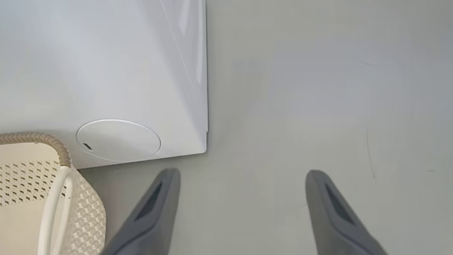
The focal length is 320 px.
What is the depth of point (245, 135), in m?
0.481
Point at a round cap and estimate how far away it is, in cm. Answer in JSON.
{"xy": [117, 139], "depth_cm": 41.5}
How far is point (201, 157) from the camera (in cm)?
47.2
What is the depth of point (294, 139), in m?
0.464
